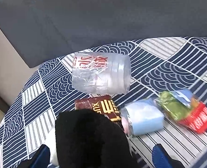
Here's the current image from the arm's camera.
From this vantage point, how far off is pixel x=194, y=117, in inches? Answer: 5.1 inches
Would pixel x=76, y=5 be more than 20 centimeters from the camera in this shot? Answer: Yes
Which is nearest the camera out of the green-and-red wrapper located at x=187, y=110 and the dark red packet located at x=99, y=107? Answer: The green-and-red wrapper
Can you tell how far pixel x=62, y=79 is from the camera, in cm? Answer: 31.8 centimeters
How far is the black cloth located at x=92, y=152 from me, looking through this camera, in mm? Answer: 88 millimeters
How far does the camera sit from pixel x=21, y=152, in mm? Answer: 202 millimeters
